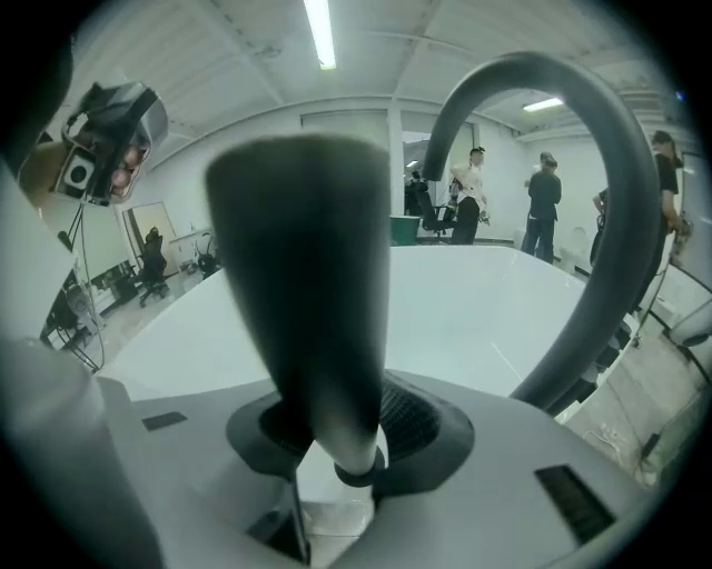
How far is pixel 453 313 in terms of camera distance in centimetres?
71.3

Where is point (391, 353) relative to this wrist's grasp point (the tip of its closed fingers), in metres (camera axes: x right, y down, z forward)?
(0.168, 0.247, 0.597)

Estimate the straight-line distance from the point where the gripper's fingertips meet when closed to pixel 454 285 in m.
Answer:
0.743

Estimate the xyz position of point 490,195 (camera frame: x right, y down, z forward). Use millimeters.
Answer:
(2720, -1834, 2582)

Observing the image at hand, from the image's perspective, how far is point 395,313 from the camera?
27.78 inches

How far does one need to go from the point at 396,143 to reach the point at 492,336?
3.225 metres

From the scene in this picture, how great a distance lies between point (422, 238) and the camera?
9.651ft

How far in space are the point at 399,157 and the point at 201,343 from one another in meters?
3.505

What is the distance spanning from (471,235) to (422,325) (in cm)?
231.7

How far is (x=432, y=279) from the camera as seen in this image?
0.685m

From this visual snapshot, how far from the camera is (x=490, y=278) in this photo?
675 millimetres

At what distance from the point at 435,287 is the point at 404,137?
3.216 m

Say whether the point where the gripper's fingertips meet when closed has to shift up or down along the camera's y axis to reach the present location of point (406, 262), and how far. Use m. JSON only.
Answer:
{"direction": "up", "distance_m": 0.149}

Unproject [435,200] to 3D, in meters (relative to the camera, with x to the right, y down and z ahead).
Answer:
(1.549, -1.642, 2.830)

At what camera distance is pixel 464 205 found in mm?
2111

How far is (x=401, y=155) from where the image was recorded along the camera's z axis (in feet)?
8.104

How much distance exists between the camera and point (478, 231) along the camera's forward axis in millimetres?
2943

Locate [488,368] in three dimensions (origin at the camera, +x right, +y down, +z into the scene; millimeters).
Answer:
(576, 353, 563)

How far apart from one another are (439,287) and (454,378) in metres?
0.391

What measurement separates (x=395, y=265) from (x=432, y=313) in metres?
0.282

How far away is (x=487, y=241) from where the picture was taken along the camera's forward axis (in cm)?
298.2
